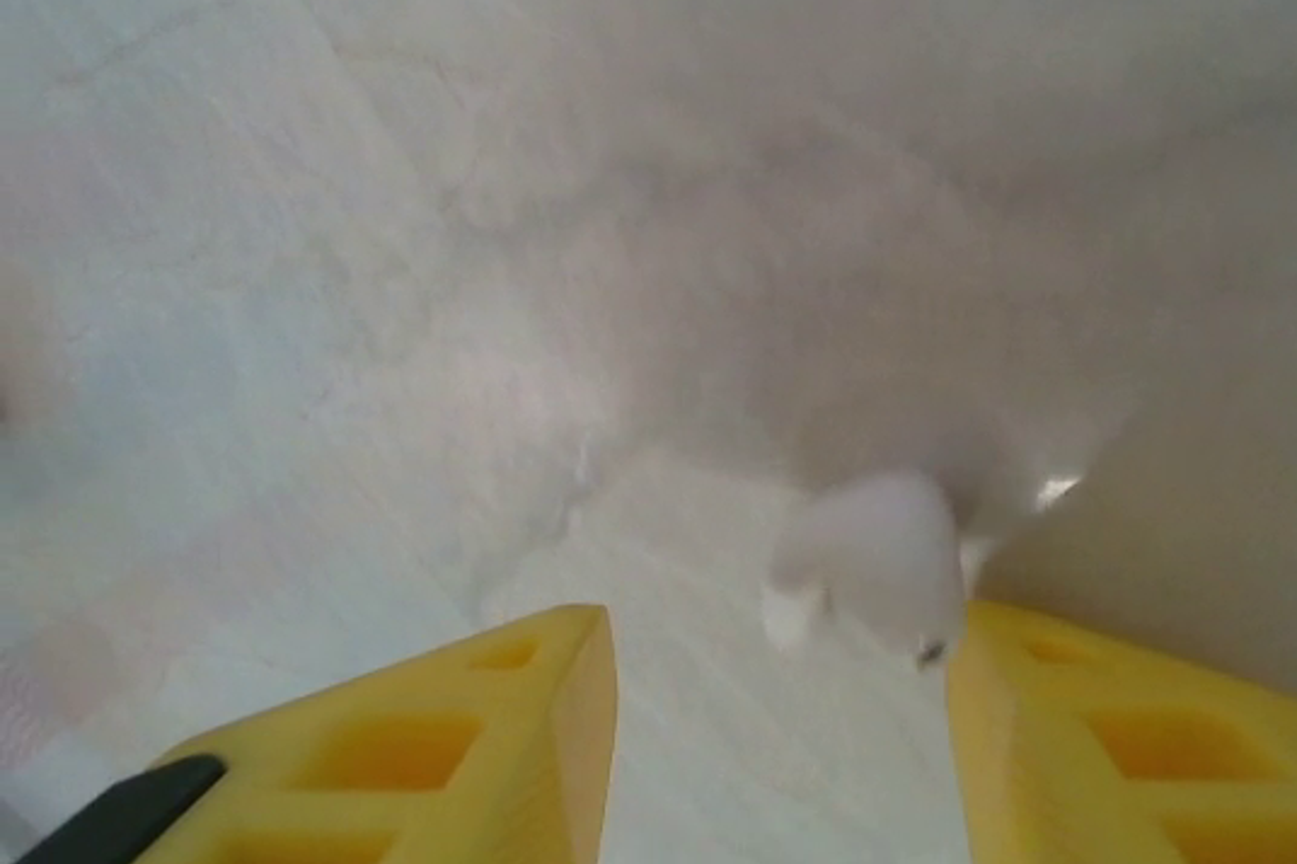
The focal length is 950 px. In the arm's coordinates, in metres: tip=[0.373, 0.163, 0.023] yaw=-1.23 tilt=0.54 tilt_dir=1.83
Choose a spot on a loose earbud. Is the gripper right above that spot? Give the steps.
Loose earbud: at (867, 562)
Going straight down, the gripper lands at: (825, 592)
Error right in the image ≈ 0.005 m
Error up in the image ≈ 0.007 m
Image right, in the arm's axes = (cos(yaw), sin(yaw)) = (cos(-1.23), sin(-1.23)) = (0.334, -0.942)
Image up, in the arm's axes = (-sin(yaw), cos(yaw)) = (0.942, 0.334)
Move = error right · image right + error up · image up = 0.005 · (0.334, -0.942) + 0.007 · (0.942, 0.334) = (0.008, -0.002) m
Goal = tip + move = (0.373, 0.163) + (0.008, -0.002) = (0.381, 0.161) m
Distance to move = √(0.008² + (-0.002)²) = 0.008 m
Lined up (within 0.02 m)? 0.008 < 0.02, so yes
